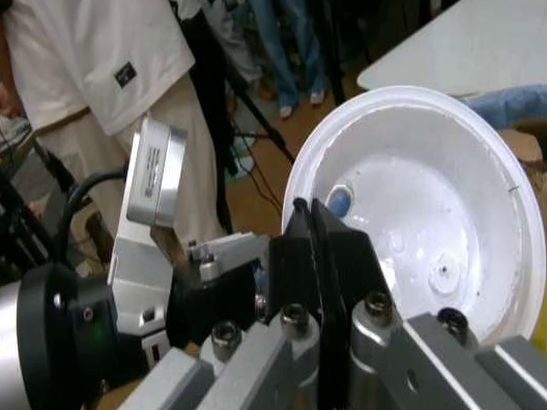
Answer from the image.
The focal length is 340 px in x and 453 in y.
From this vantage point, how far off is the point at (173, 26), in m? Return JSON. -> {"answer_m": 0.916}
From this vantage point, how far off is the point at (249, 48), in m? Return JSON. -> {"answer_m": 3.017}
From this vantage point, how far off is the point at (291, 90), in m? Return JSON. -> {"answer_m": 2.544}
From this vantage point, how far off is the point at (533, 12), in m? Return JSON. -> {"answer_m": 0.433}
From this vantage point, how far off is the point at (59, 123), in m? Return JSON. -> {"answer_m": 1.009}
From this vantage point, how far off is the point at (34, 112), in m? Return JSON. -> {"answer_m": 0.977}
